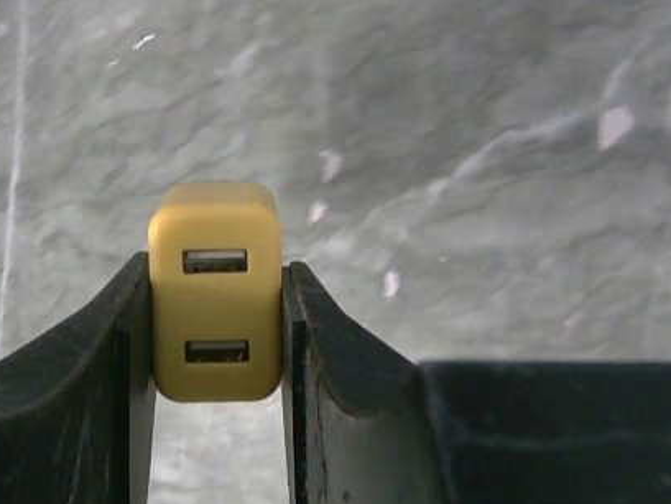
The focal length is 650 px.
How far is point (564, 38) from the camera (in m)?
0.168
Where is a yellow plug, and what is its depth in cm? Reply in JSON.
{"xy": [212, 229], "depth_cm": 12.3}
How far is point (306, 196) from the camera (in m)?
0.206
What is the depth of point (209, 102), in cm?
21.6
